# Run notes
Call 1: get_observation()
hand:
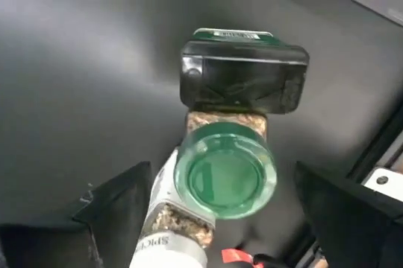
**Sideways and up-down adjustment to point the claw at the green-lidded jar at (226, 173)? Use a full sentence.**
The lateral and vertical move bringing the gripper in line with the green-lidded jar at (226, 173) is 0.002 m to the left and 0.004 m up.

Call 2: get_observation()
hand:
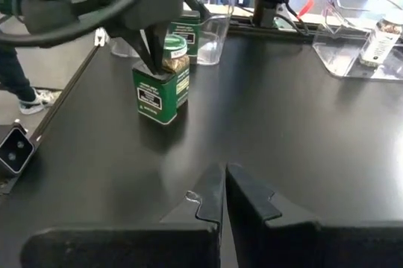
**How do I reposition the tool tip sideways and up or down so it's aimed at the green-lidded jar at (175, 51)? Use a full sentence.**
For a straight-on approach to the green-lidded jar at (175, 51), shift the end effector 0.051 m to the left and 0.042 m up.

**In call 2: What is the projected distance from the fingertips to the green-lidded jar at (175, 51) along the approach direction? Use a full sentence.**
Counting only the direction the gripper points, the green-lidded jar at (175, 51) is ahead of the jaw tips by 0.244 m.

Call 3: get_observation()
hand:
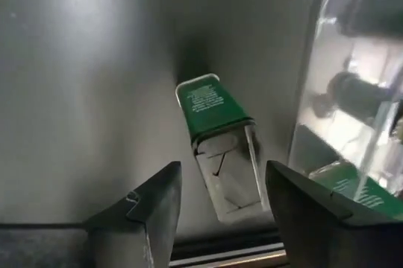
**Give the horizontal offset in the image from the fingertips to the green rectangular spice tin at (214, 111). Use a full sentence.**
The sideways correction needed to align the end effector with the green rectangular spice tin at (214, 111) is 0.007 m to the left.

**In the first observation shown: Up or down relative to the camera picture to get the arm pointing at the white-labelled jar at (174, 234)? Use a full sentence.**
In the camera picture, the jaws need to travel toward the white-labelled jar at (174, 234) by going down.

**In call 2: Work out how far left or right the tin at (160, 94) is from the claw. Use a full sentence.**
Taken left-right from the claw, the tin at (160, 94) is located 0.073 m to the left.

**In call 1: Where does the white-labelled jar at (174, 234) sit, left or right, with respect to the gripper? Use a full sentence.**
To line up with the white-labelled jar at (174, 234), the gripper must shift left.

